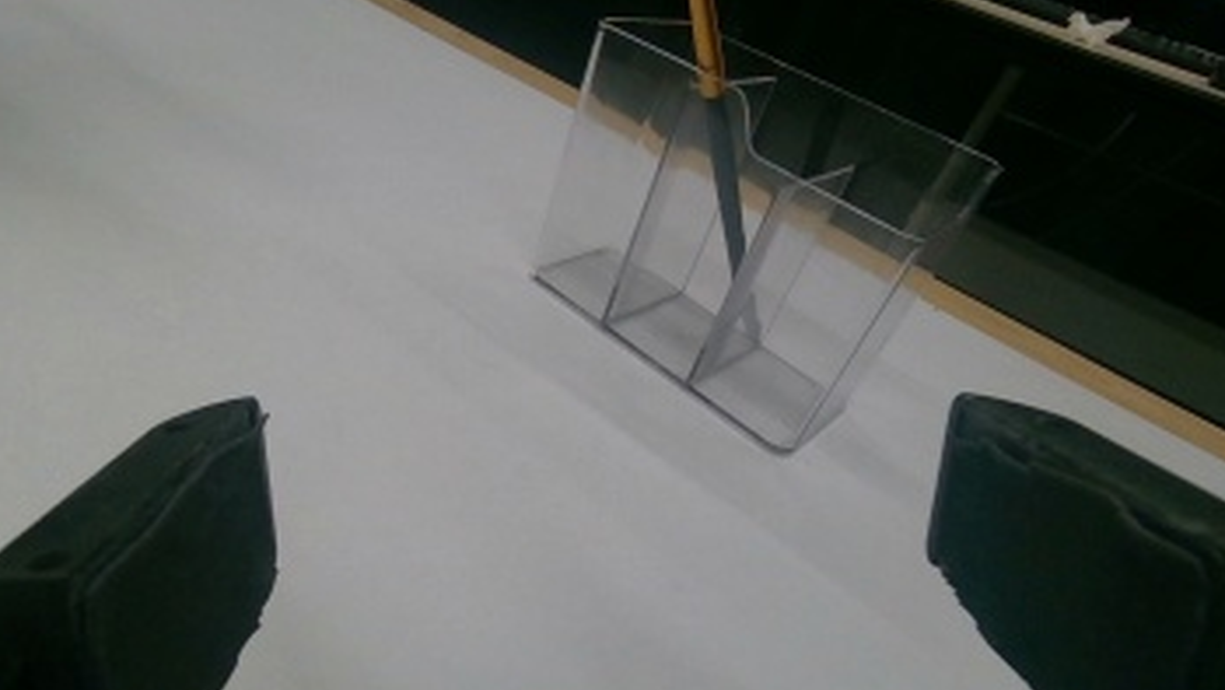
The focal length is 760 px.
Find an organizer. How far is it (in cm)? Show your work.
Location: (764, 327)
Endpoints: (635, 349), (814, 77)
Span in the image = √((814 − 635)² + (349 − 77)²) = 326 px
Actual span ≈ 11.6 cm
Depth = focal length × actual span ÷ span in the image = 760 × 11.6 ÷ 326 = 27.0 cm
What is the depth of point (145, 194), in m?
0.289
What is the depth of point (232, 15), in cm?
47.5
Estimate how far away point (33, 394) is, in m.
0.200
